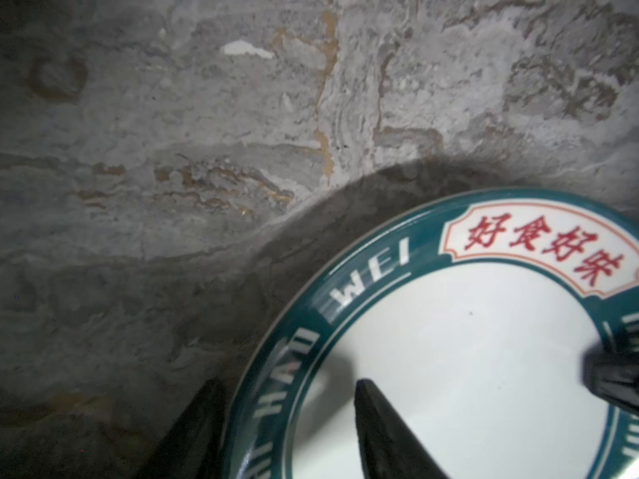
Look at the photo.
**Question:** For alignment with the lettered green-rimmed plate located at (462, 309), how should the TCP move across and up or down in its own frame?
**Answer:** 2.5 inches right, 0.8 inches up

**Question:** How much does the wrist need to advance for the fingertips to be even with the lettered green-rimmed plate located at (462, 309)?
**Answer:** approximately 0.8 inches

